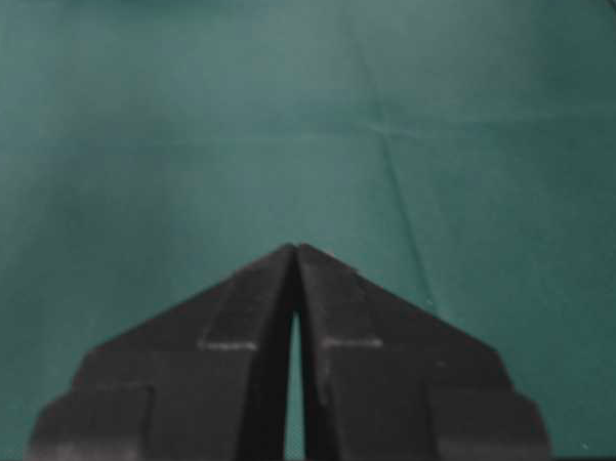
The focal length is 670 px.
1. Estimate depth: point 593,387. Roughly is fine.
31 centimeters.
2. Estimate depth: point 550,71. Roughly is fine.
47 centimeters.
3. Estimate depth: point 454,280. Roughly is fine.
34 centimeters.
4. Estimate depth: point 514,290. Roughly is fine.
34 centimeters.
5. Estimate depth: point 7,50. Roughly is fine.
44 centimeters.
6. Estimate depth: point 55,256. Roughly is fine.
33 centimeters.
